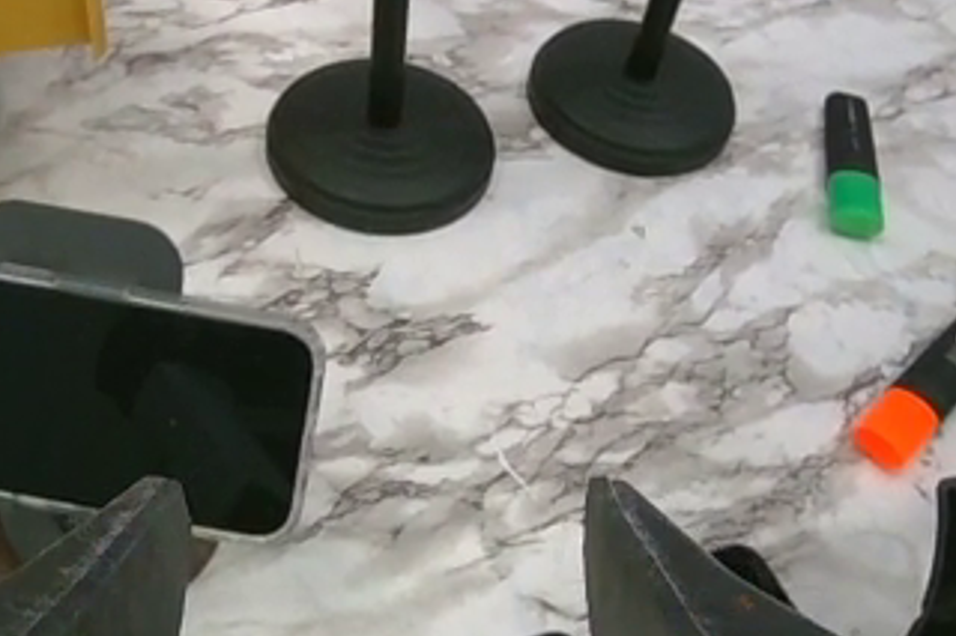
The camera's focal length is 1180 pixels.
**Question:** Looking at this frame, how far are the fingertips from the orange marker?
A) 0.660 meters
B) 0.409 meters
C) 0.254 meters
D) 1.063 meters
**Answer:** B)

